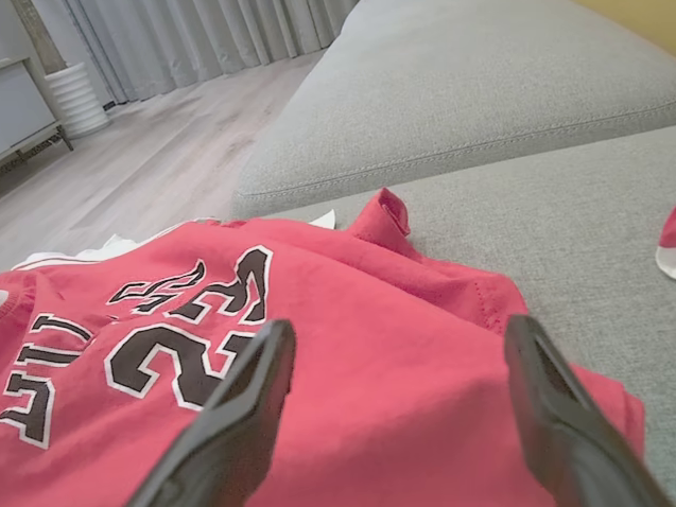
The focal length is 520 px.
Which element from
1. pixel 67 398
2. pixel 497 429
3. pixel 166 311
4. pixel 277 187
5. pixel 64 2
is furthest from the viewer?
pixel 64 2

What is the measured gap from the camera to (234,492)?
0.07m

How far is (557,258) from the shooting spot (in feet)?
0.80

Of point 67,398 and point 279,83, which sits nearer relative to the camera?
point 67,398

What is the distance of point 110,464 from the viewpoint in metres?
0.20

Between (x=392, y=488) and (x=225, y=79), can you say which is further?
(x=225, y=79)

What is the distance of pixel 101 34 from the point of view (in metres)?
3.65

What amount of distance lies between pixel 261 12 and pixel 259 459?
3.77 metres

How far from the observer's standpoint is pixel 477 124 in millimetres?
576

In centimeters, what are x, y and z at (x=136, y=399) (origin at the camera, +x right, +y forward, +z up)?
(-8.6, 22.9, -6.3)

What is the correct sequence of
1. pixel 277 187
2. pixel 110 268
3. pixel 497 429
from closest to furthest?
pixel 497 429, pixel 110 268, pixel 277 187

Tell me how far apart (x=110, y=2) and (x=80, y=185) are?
6.083ft

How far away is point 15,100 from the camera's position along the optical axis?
2.64m

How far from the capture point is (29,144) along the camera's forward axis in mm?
2668

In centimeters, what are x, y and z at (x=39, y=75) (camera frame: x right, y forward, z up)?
(-148.6, 282.9, 88.5)

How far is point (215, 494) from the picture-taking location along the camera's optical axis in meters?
0.07

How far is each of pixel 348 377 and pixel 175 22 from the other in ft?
12.65

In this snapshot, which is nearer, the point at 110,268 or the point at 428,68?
the point at 110,268

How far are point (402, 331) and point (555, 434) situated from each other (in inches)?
4.67

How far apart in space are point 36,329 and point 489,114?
0.48 m

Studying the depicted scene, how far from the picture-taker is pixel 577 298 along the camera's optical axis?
0.704ft

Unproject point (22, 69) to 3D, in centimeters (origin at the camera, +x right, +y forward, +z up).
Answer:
(-150.8, 272.0, 88.0)

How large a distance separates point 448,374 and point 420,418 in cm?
1.8
